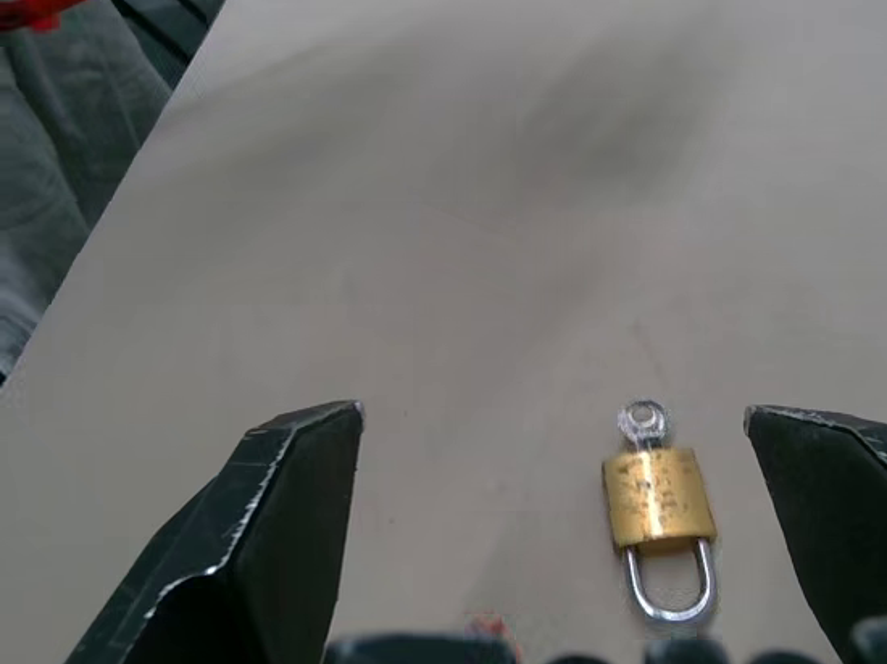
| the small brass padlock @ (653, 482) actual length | 2.0 inches |
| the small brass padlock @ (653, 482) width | 0.8 inches |
